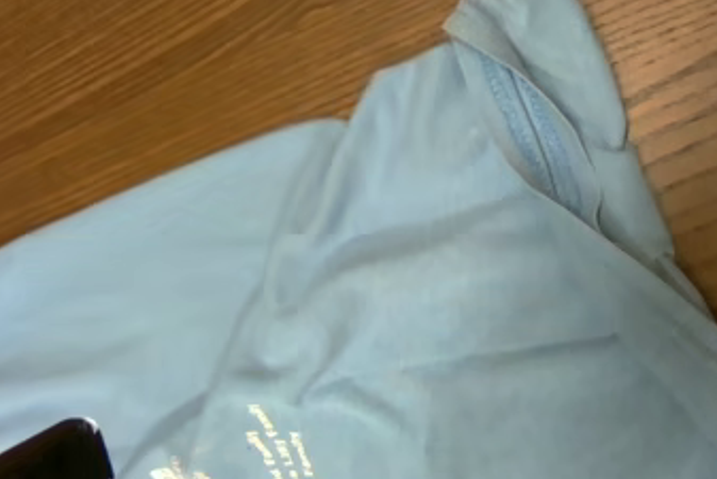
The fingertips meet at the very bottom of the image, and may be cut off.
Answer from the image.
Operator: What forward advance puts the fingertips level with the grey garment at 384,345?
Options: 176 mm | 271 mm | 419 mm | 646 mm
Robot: 176 mm
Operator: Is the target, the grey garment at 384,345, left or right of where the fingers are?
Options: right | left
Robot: left
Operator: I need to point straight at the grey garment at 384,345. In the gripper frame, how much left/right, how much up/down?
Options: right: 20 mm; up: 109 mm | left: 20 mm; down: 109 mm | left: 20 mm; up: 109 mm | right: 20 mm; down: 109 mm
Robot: left: 20 mm; down: 109 mm
